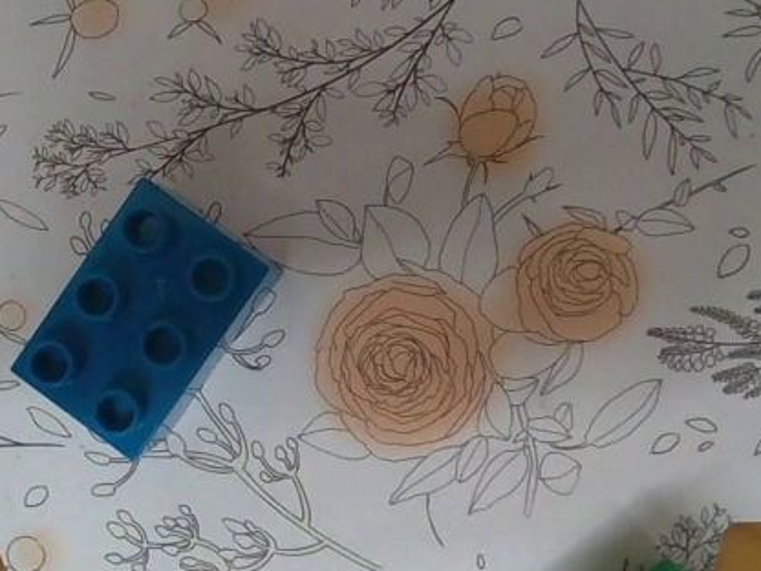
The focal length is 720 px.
<question>For the quickest grab of the blue lego at (141,317), should the gripper parked at the left or right edge of the picture be used?</question>
<answer>Left.</answer>
<question>Would the NumPy slice img[:, img.shape[1] // 2:] include the blue lego at (141,317)?</question>
<answer>No.</answer>
